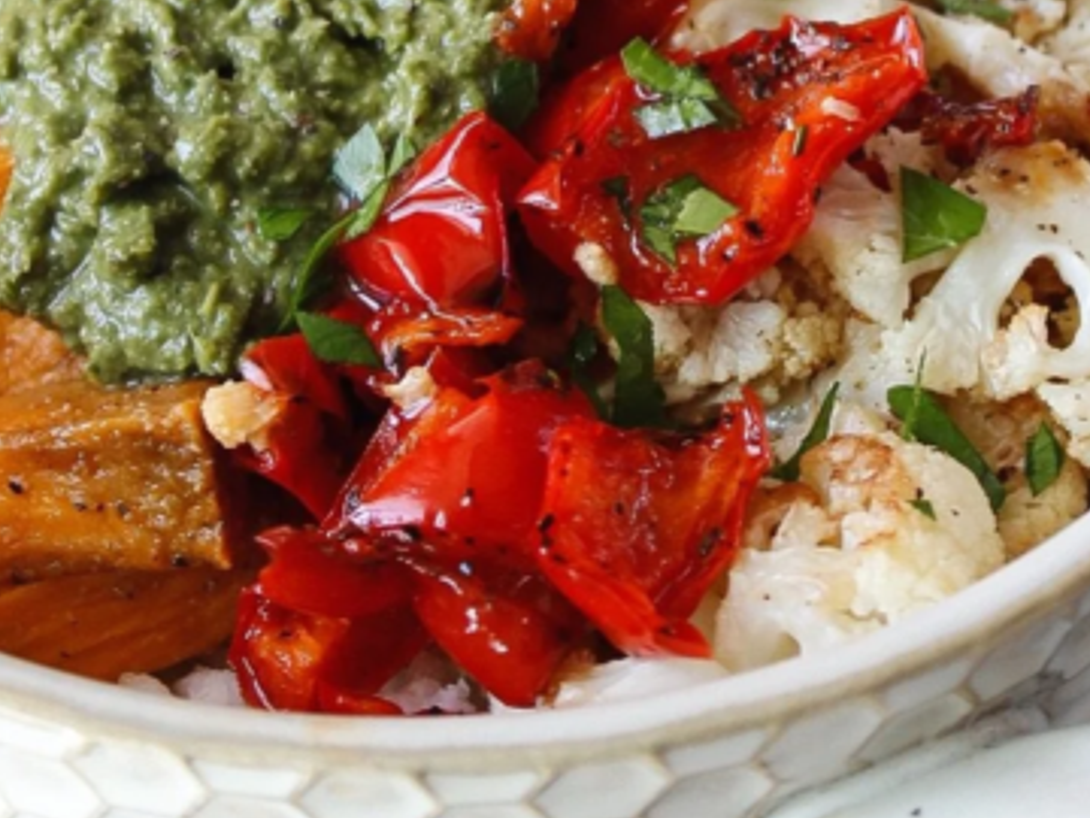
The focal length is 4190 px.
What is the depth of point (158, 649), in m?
0.357
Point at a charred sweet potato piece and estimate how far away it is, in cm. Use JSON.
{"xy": [34, 522], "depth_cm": 35.5}
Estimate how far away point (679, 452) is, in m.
0.350
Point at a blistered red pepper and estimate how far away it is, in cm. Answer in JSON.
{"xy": [725, 159], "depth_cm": 36.1}
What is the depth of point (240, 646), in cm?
34.9
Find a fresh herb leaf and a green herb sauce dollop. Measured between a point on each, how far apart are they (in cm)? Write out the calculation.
Fresh herb leaf: at (631, 359), depth: about 35.6 cm
Green herb sauce dollop: at (219, 56), depth: about 36.7 cm
Gap across the image: about 4.4 cm
Depth gap = 36.7 - 35.6 = 1.1 cm
Total distance = sqrt(gap across the image^2 + depth gap^2) = sqrt(4.4^2 + 1.1^2) = 4.5 cm
